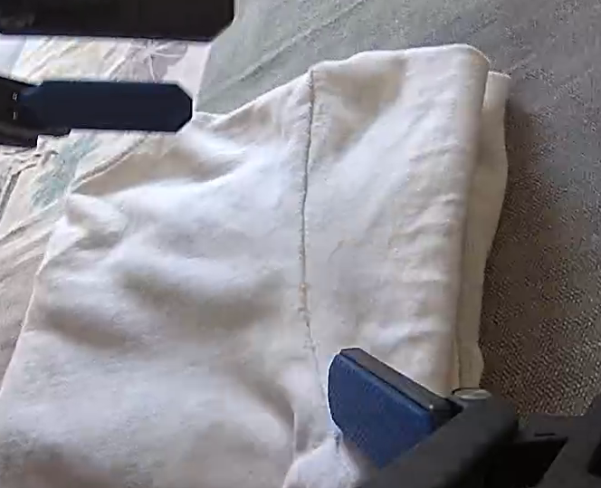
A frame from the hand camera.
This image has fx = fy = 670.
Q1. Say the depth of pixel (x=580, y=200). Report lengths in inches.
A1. 7.5 inches.

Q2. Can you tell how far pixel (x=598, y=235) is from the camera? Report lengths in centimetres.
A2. 18.0 centimetres.

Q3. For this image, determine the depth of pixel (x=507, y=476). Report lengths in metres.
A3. 0.090 metres.

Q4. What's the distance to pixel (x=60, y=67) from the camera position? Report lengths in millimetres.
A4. 589 millimetres.

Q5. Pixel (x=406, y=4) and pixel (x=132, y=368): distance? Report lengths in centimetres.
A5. 20.0 centimetres.

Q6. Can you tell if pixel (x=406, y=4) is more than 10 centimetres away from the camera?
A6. Yes.

